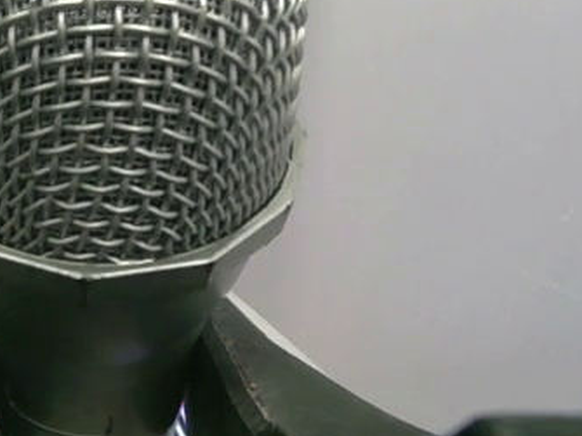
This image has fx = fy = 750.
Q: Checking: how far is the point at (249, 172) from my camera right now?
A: approx. 8.9 cm
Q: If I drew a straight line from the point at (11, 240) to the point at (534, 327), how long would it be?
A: approx. 64.5 cm
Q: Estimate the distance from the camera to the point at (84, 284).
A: approx. 8.4 cm
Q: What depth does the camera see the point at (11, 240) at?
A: approx. 8.2 cm
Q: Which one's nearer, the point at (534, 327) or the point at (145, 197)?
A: the point at (145, 197)
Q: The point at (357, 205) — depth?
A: approx. 78.6 cm
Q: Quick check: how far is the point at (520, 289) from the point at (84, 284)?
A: approx. 63.9 cm
